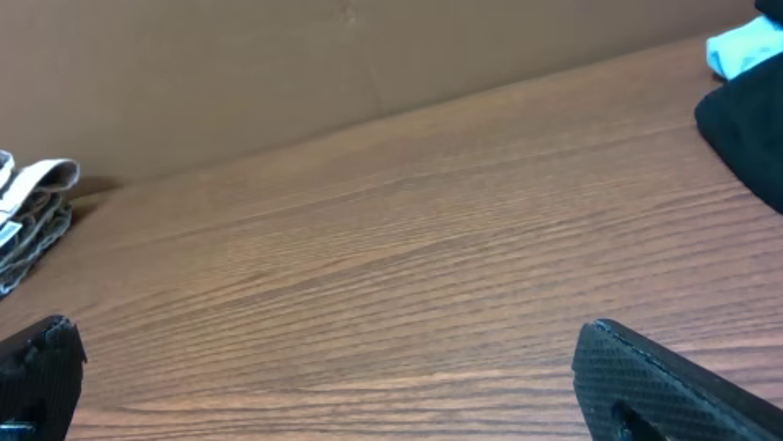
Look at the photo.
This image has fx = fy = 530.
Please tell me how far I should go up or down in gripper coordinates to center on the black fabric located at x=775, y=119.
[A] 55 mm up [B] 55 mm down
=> B
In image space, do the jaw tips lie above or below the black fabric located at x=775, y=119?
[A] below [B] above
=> A
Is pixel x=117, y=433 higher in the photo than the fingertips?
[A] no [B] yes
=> A
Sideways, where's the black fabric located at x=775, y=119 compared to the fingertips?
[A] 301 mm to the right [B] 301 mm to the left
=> A
